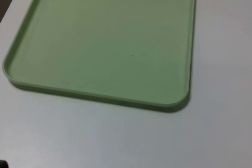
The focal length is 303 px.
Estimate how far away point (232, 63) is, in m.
0.437
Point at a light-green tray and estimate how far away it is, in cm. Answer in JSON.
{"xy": [110, 43], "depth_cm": 45.2}
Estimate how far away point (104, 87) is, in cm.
41.3
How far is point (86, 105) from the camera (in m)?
0.405
